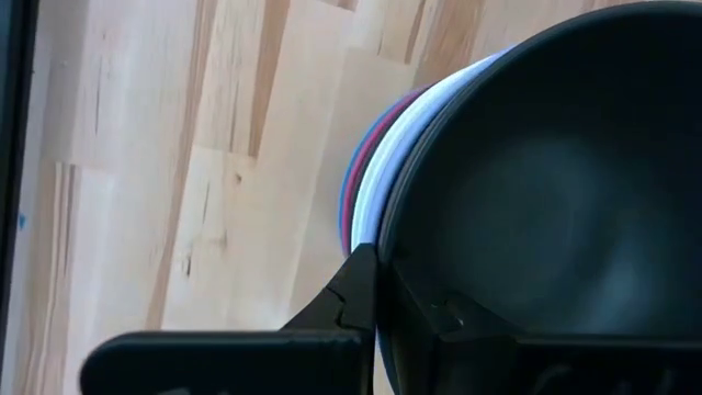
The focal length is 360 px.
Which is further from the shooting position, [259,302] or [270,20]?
[259,302]

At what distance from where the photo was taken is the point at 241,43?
0.234 metres

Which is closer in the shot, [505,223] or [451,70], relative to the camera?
[505,223]

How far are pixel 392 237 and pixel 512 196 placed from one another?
2.90 inches

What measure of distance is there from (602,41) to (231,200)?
222 millimetres

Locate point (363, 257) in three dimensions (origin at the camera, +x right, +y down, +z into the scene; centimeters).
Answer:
(0.3, 1.5, 9.3)

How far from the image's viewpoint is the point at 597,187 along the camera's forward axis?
145mm

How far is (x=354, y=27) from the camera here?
0.803 feet

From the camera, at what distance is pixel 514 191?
143 millimetres

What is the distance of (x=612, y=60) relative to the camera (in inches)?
4.64

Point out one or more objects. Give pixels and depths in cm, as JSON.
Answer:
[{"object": "black top bowl", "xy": [548, 187], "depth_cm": 14.5}]

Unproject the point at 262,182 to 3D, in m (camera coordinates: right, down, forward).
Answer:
(-0.064, -0.013, 0.253)

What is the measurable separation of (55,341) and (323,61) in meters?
0.272

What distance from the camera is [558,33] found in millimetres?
98

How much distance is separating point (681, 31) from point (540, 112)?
0.043 metres

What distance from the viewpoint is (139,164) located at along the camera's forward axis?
236 mm

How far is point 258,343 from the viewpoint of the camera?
0.035 metres

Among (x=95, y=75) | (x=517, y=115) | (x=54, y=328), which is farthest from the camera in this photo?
(x=54, y=328)
